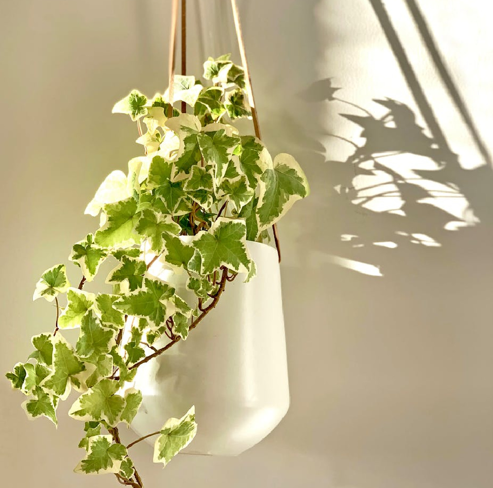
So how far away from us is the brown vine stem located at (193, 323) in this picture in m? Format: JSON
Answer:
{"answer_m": 0.576}
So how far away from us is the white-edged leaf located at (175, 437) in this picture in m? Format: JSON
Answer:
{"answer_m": 0.554}
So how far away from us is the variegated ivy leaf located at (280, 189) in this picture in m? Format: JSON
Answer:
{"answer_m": 0.609}
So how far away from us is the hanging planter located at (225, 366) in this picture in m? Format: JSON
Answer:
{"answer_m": 0.583}
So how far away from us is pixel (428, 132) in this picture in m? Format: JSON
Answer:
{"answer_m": 0.742}
